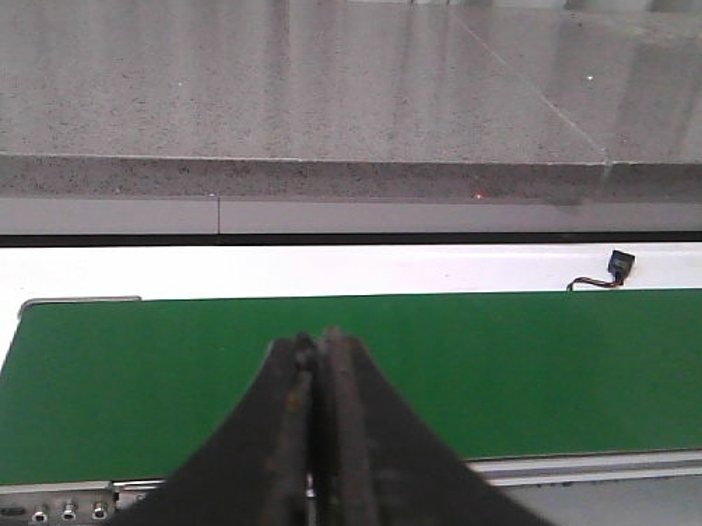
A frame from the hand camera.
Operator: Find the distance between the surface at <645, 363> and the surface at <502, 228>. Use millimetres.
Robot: 270 mm.
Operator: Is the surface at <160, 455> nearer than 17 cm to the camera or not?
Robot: No.
